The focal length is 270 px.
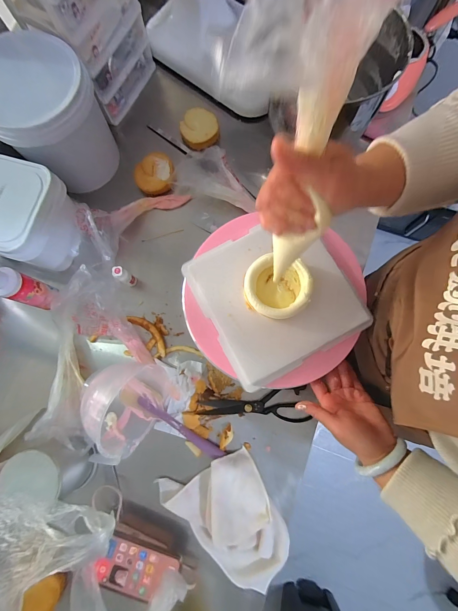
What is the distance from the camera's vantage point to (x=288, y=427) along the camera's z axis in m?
0.526

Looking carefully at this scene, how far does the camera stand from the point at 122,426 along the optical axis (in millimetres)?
498

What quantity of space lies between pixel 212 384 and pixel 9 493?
0.347 metres

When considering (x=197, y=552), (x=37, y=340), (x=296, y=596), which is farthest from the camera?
(x=296, y=596)

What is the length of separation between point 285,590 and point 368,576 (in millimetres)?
356

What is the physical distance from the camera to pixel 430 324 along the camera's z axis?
26.0 cm

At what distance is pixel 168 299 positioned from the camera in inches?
22.90

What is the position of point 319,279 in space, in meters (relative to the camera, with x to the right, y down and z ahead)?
(0.144, -0.042, 0.431)

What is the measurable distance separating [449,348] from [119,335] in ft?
1.625

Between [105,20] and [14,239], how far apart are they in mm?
454

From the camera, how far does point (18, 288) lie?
0.462 meters

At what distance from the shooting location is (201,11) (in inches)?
23.13

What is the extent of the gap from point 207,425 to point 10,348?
0.565 m

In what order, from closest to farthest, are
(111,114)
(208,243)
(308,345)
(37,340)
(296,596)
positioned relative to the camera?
1. (308,345)
2. (208,243)
3. (111,114)
4. (37,340)
5. (296,596)

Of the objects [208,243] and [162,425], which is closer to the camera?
[208,243]

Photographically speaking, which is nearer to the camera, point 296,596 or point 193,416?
point 193,416

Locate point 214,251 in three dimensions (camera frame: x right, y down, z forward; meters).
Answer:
(-0.024, -0.089, 0.446)

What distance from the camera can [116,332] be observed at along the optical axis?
522 mm

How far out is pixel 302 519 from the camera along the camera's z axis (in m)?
1.157

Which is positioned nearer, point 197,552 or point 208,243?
point 208,243

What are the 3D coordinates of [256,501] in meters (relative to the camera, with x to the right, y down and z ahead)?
(0.049, 0.345, 0.477)

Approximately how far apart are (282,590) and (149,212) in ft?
4.748

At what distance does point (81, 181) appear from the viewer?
0.594 meters
